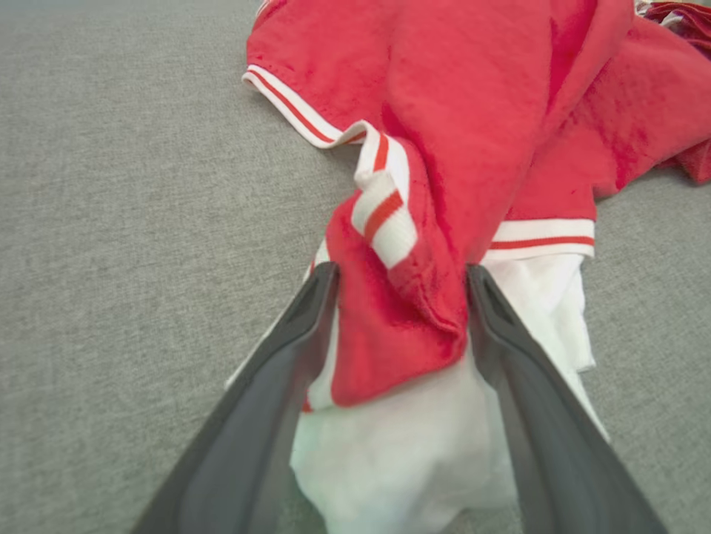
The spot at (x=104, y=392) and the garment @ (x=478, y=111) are 151 millimetres apart.
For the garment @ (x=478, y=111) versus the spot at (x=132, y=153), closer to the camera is the garment @ (x=478, y=111).
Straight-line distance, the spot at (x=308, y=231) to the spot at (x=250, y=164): 43 millimetres.
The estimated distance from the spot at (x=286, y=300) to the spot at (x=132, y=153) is 95 millimetres.
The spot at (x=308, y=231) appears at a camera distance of 137 millimetres.
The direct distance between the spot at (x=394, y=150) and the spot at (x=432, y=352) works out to 66 millimetres.
